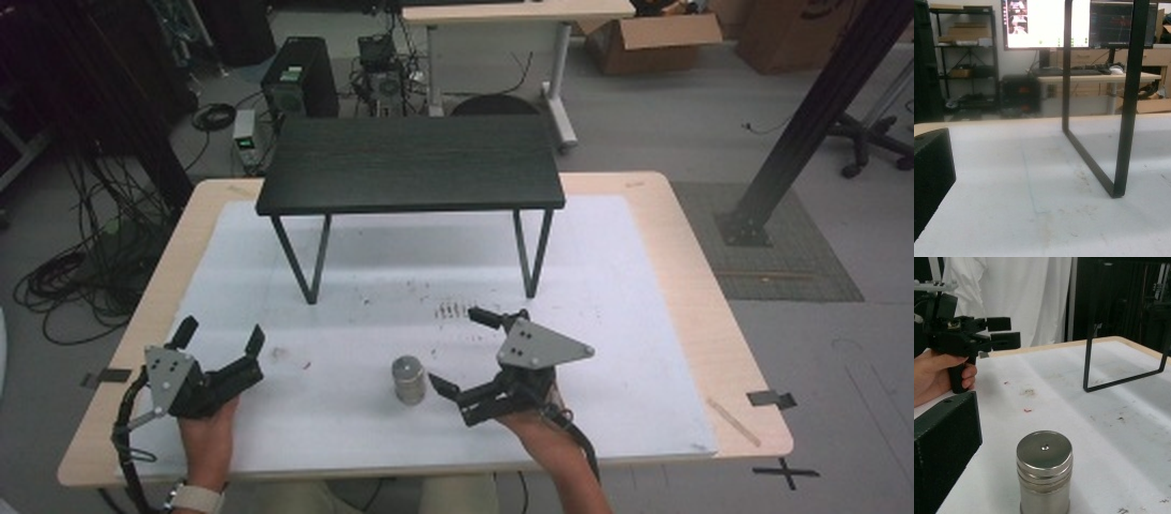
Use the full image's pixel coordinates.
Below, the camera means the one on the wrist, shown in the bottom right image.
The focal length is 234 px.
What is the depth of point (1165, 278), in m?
2.314
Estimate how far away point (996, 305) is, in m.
1.640
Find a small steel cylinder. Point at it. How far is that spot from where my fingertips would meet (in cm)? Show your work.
Where the fingertips would meet: at (1089, 398), depth: about 11.2 cm
Small steel cylinder: at (1043, 470), depth: about 15.3 cm
Ahead = object depth - fingertip depth = 15.3 - 11.2 = 4.1 cm
Right of the fingertips: about -2.7 cm
Down from the fingertips: about 5.0 cm
Distance = sqrt(ahead^2 + right^2 + down^2) = sqrt(4.1^2 + (-2.7)^2 + 5.0^2) = 7.0 cm
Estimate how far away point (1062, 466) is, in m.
0.157
